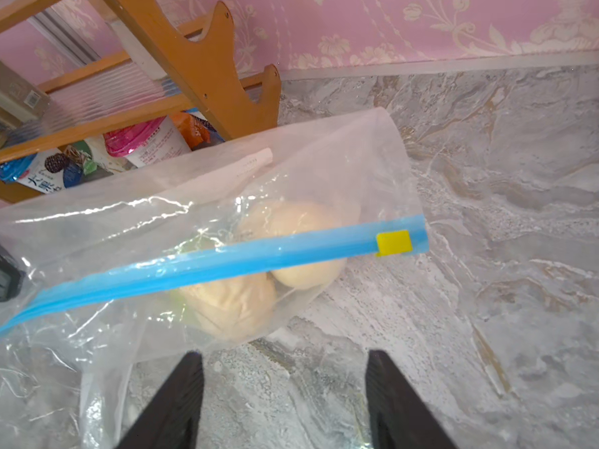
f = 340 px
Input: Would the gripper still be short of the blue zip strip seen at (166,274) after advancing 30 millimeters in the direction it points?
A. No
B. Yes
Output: B.
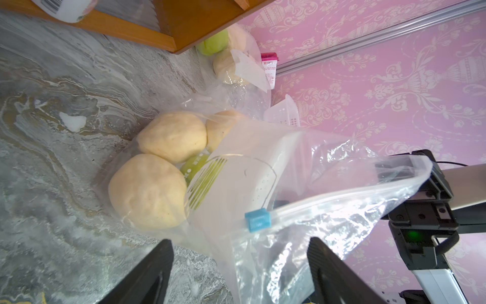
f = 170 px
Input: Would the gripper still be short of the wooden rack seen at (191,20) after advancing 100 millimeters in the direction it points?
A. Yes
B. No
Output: A.
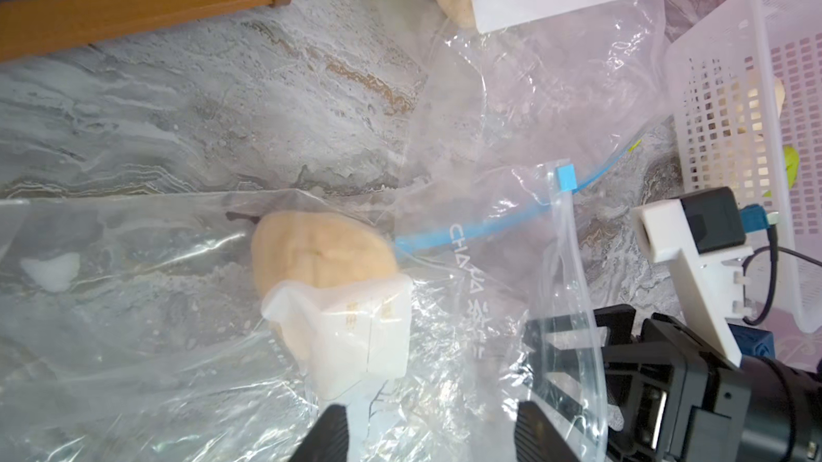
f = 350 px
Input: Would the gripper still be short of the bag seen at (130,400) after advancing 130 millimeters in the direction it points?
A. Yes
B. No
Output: B.
